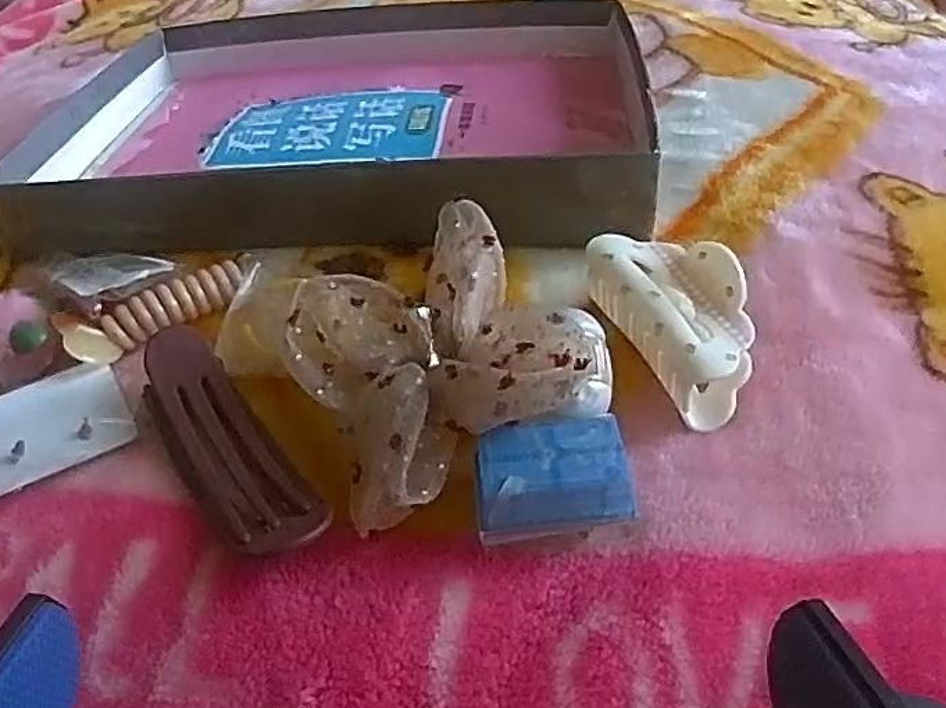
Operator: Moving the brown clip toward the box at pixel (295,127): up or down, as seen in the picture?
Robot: up
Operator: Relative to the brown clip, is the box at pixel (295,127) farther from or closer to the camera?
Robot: farther
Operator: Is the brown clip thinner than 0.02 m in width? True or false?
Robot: False.
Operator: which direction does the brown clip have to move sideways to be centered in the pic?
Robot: right
